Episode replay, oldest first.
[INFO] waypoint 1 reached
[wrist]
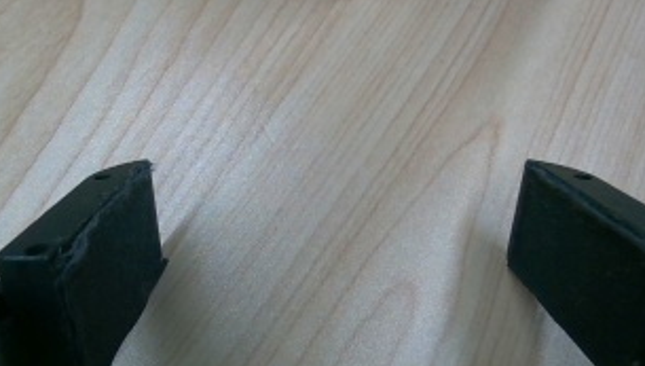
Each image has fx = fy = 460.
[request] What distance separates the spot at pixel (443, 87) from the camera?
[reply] Around 12 cm
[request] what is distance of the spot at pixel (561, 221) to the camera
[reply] Around 8 cm
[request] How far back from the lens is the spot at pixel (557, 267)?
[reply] Around 8 cm
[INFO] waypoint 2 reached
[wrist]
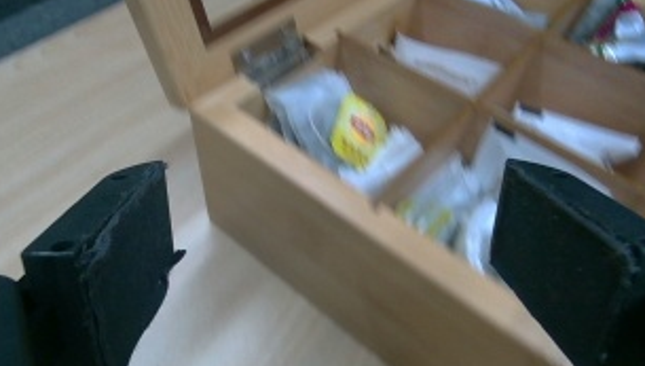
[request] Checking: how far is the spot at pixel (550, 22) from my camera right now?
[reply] Around 24 cm
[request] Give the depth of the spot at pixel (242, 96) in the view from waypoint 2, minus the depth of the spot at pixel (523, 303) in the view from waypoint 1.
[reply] 8 cm
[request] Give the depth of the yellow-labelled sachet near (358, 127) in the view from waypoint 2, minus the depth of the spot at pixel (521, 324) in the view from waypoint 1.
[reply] 11 cm
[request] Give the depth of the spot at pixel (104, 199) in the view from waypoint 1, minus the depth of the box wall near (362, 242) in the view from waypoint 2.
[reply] -7 cm
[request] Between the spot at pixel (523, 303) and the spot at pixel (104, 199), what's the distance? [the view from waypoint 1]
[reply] Around 9 cm
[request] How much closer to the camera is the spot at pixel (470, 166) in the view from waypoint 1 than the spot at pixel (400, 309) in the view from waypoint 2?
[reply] 4 cm
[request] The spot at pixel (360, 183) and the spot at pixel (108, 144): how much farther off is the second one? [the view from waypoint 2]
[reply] Around 6 cm
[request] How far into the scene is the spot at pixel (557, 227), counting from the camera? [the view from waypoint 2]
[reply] Around 8 cm
